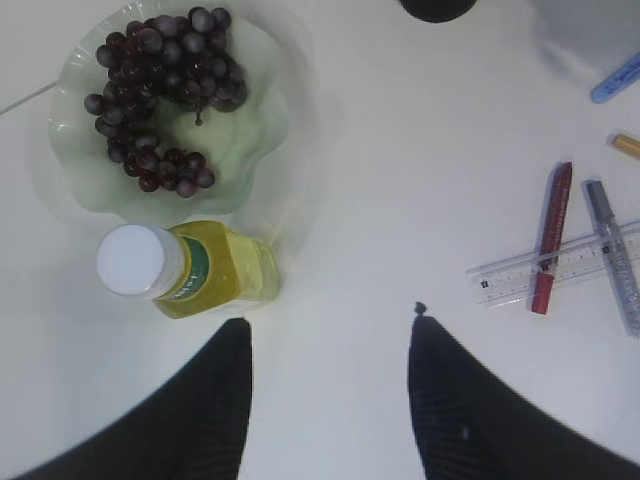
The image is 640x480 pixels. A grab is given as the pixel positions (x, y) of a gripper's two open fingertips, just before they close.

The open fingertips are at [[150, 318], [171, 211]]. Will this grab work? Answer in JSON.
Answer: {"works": true}

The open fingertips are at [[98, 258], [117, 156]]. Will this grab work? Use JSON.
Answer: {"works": false, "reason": "slips"}

